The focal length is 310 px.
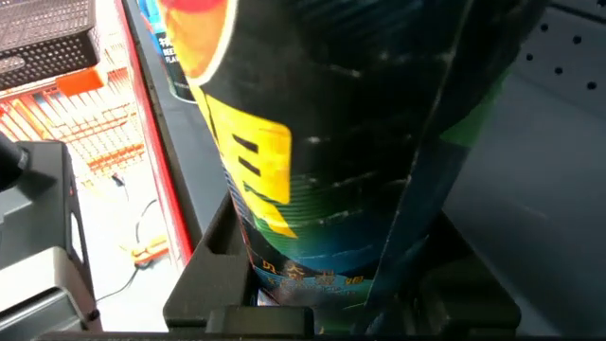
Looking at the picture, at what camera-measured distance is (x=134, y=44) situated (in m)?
0.377

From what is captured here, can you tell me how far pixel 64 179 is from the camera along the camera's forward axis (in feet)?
1.362

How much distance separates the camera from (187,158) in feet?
0.724

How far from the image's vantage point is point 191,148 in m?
0.228

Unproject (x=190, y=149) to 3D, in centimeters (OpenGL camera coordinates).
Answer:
(-8.3, 1.6, -22.7)

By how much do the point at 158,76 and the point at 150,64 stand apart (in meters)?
0.031

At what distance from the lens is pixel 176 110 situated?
263mm

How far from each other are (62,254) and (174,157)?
23.0 centimetres

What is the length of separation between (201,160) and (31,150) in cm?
37.8

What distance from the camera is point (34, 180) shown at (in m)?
0.399

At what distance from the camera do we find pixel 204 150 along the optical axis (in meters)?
0.226

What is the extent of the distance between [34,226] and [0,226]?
35mm

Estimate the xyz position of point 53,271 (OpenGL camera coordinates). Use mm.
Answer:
(-258, -104, -316)

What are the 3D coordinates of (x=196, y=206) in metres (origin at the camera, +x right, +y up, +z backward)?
(-0.067, -0.022, -0.193)

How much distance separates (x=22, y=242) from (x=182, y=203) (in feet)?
0.919

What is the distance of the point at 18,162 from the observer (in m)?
0.402

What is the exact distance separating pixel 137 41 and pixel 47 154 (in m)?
0.217

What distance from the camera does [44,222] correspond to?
0.364 m
